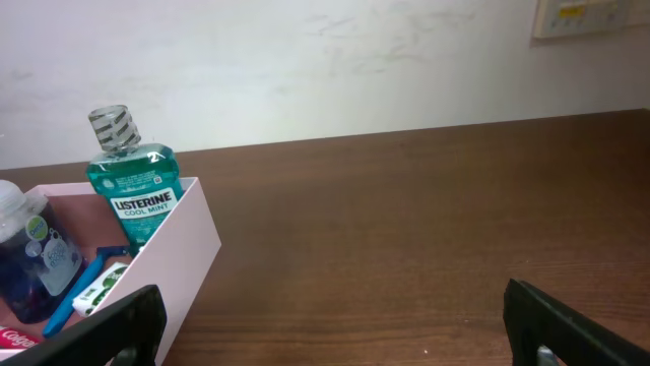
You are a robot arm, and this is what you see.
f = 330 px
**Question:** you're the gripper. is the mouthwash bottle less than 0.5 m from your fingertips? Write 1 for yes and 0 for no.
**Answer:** 1

